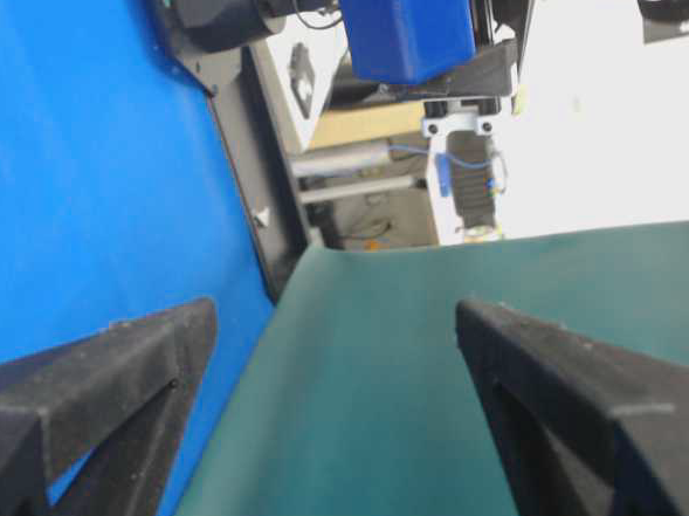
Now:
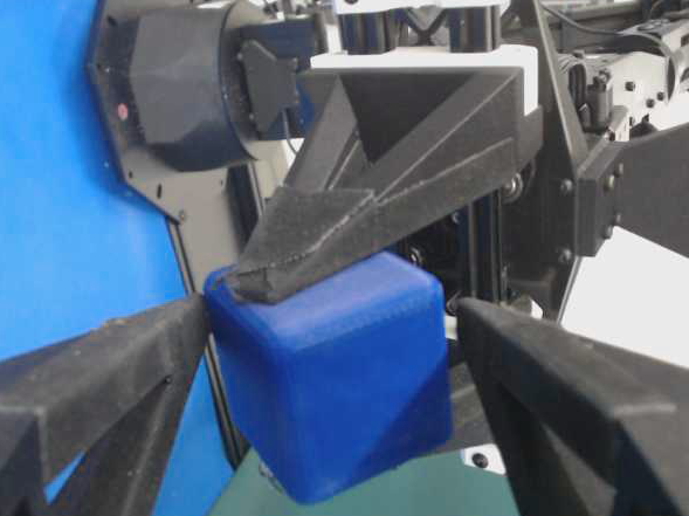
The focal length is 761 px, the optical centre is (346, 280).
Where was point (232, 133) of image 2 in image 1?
[253, 11]
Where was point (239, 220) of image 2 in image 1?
[251, 103]
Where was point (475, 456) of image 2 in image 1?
[484, 124]
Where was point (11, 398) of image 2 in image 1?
on the gripper
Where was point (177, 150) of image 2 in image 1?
[209, 30]
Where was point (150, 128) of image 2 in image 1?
[186, 14]
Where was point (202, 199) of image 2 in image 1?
[230, 74]
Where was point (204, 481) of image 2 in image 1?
[254, 312]
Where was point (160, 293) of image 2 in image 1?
[205, 154]
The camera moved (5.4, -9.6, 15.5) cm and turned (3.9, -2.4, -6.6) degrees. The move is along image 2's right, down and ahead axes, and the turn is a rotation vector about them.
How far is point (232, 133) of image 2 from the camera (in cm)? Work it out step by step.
Same point in image 1: (253, 11)
Lens distortion: small
With the camera's turn undone = (253, 11) rotated by (-3.9, 2.4, 6.6) degrees = (315, 62)
Parallax in x = 315 − 232 = 83 px
Pixels from centre = 315 − 346 = -31 px
Depth = (focal length × move right − pixels from centre × move ahead) ÷ parallax = (761 × 5.4 − (-31) × 15.5) ÷ 83 = (4109.4 − (-480.5)) ÷ 83 = 4589.9 ÷ 83 = 55.3 cm
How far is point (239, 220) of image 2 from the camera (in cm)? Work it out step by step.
Same point in image 1: (251, 103)
Lens distortion: small
With the camera's turn undone = (251, 103) rotated by (-3.9, 2.4, 6.6) degrees = (302, 150)
Parallax in y = 150 − 220 = -70 px
Pixels from centre = 150 − 280 = -130 px
Depth = (focal length × move down − pixels from centre × move ahead) ÷ parallax = (761 × (-9.6) − (-130) × 15.5) ÷ (-70) = (-7305.6 − (-2015)) ÷ (-70) = -5290.6 ÷ (-70) = 75.6 cm
